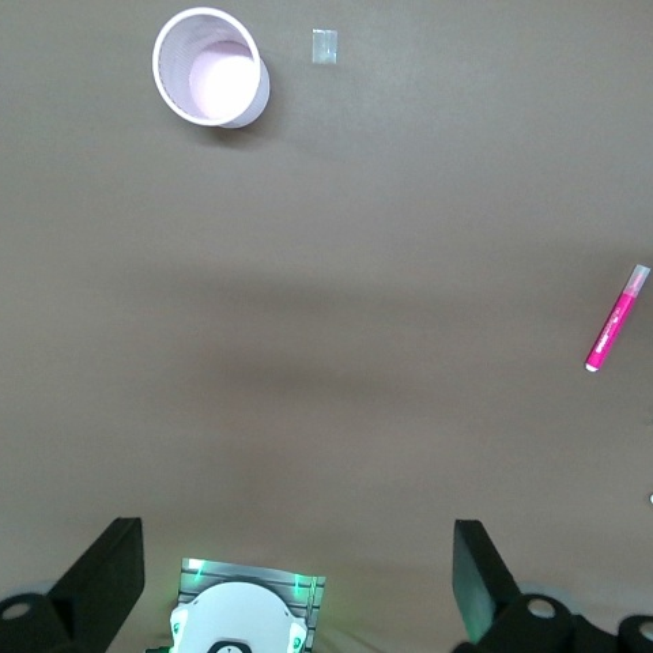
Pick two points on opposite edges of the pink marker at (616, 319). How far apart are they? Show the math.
Actual span ≈ 13.2 cm
Opposite edges: (589, 371), (644, 266)
Apparent span = √((644 − 589)² + (371 − 266)²) = 119 px
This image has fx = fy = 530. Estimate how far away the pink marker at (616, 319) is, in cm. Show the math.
Depth = focal length × actual span / apparent span = 530 × 13.2 / 119 = 58.8 cm
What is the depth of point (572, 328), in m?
0.611
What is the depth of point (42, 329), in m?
0.606
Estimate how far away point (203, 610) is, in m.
0.684
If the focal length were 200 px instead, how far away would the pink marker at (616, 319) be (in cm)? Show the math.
Depth = focal length × actual span / apparent span = 200 × 13.2 / 119 = 22.2 cm
